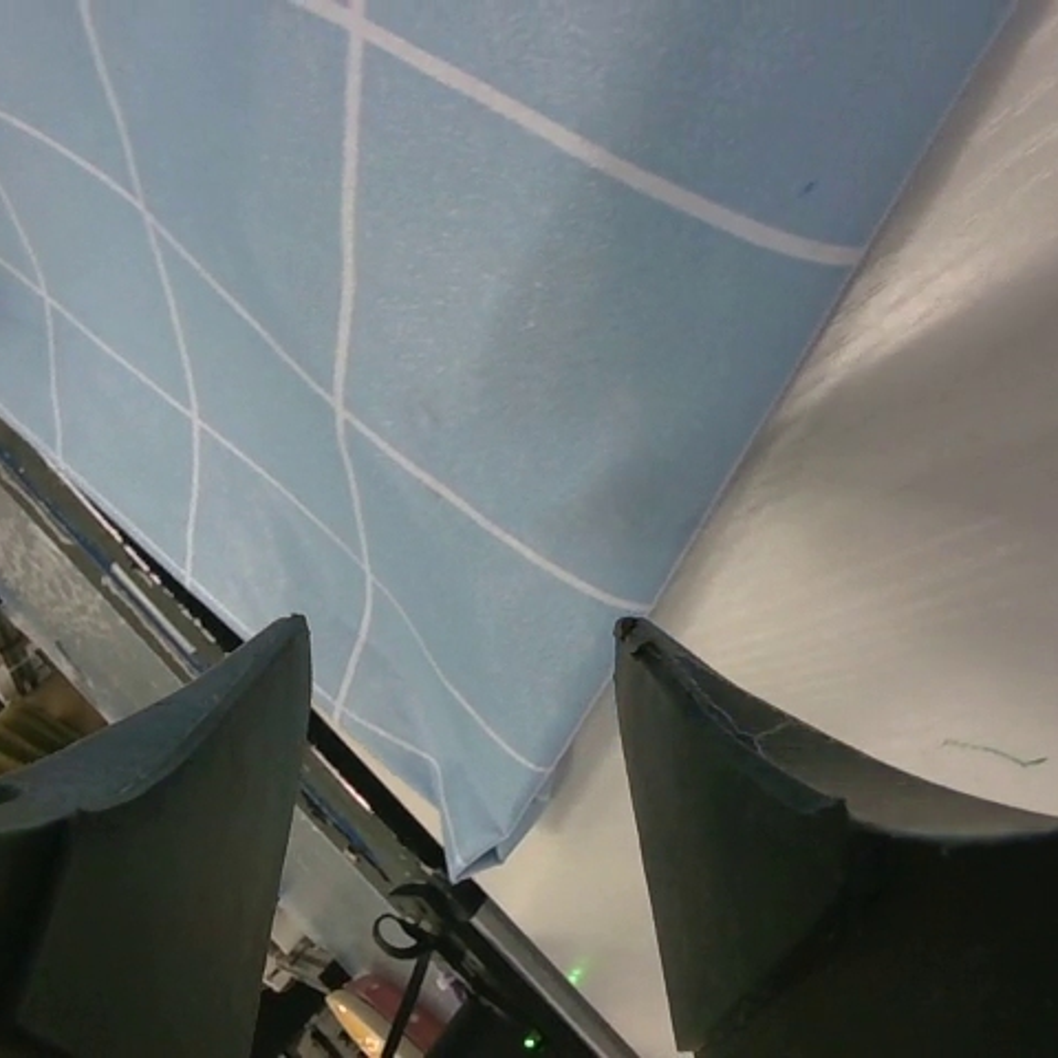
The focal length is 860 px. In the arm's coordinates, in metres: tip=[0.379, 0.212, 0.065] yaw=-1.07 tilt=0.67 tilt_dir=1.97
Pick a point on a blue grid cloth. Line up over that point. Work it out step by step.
Blue grid cloth: at (411, 309)
Where the gripper would land: (585, 502)
Error right in the picture ≈ -0.044 m
Error up in the picture ≈ 0.025 m
Picture right, in the arm's axes = (cos(yaw), sin(yaw)) = (cos(-1.07), sin(-1.07)) = (0.480, -0.877)
Picture up, in the arm's axes = (-sin(yaw), cos(yaw)) = (0.877, 0.480)
Move = error right · picture right + error up · picture up = -0.044 · (0.480, -0.877) + 0.025 · (0.877, 0.480) = (0.001, 0.051) m
Goal = tip + move = (0.379, 0.212) + (0.001, 0.051) = (0.380, 0.263) m
Distance to move = √(0.001² + 0.051²) = 0.051 m
Lined up to begin with (within 0.02 m)? 0.051 ≥ 0.02, so no
